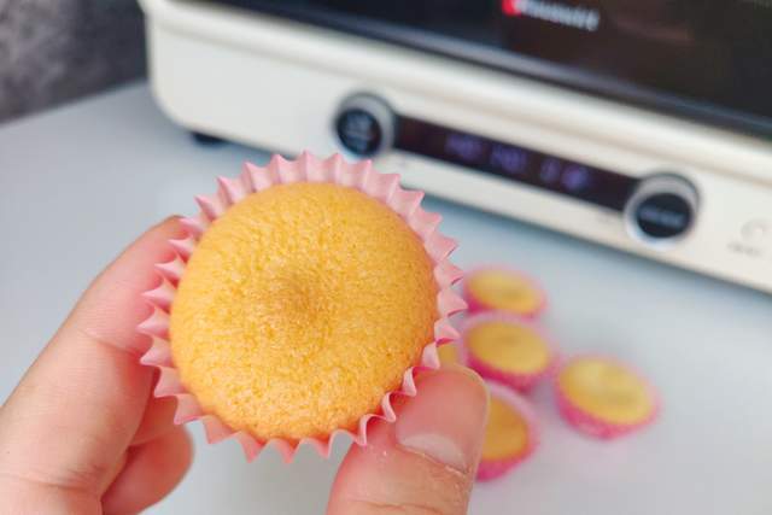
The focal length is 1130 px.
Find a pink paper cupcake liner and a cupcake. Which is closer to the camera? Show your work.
Pink paper cupcake liner: pixel (265, 181), depth ≈ 17.5 cm
Cupcake: pixel (302, 303), depth ≈ 15.2 cm
Depths: 15.2 < 17.5
Closer to the camera: cupcake
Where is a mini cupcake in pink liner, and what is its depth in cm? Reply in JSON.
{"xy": [288, 303], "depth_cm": 15.2}
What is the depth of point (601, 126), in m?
0.231
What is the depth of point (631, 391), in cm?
21.7
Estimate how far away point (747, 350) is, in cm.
23.8
